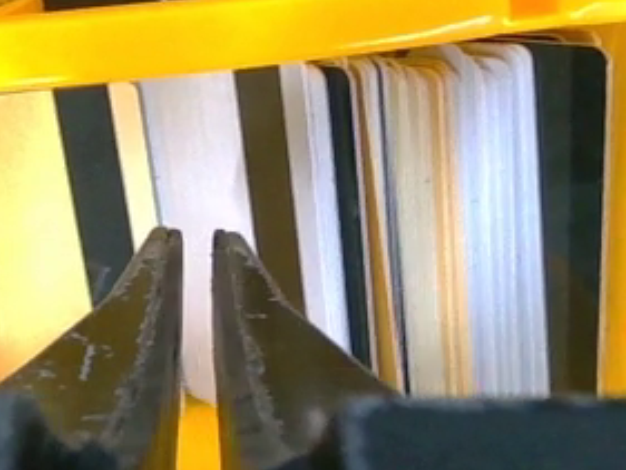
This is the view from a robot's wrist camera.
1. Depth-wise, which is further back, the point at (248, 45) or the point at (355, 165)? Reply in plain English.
I'd go with the point at (355, 165).
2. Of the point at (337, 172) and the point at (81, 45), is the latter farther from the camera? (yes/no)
No.
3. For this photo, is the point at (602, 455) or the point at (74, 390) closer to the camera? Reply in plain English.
It's the point at (602, 455).
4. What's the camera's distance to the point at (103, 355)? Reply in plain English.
About 3.6 inches.
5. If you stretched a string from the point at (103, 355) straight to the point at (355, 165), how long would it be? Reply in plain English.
approx 3.6 inches
